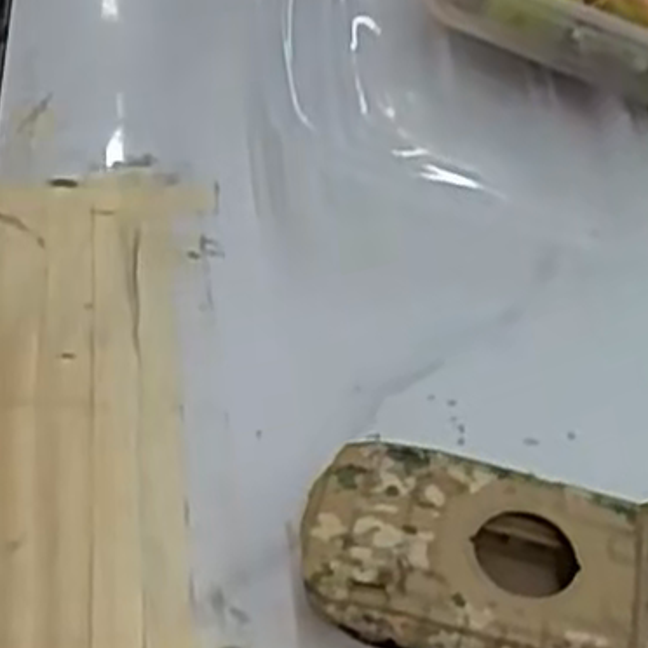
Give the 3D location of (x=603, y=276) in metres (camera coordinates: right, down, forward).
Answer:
(0.091, -0.016, 0.417)

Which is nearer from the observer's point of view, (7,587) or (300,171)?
(7,587)

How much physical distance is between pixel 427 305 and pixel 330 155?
0.059 m

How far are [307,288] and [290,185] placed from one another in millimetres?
36

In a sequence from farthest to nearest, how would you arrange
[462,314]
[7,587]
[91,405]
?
[462,314], [91,405], [7,587]

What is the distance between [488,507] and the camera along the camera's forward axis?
31.9 centimetres

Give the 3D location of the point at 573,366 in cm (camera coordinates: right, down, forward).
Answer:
(7.7, 1.3, 39.3)

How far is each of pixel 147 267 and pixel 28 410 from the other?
7.2 cm

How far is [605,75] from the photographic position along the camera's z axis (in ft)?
1.603

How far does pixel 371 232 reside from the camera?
1.359ft

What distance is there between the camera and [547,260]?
41.7cm

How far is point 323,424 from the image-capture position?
364 mm

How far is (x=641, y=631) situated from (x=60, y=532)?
0.142 meters

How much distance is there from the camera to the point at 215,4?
765 millimetres

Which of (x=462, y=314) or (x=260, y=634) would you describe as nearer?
(x=260, y=634)

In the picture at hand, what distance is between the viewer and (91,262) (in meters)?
0.396

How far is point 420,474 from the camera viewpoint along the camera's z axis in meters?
0.323

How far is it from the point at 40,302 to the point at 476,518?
0.147 meters

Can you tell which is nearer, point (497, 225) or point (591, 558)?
point (591, 558)

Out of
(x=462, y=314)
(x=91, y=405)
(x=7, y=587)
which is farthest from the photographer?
(x=462, y=314)

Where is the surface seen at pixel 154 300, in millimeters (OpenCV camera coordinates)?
(-52, -7, 390)

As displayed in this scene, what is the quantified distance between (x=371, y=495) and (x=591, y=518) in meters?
0.055

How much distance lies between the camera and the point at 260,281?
40.7 centimetres
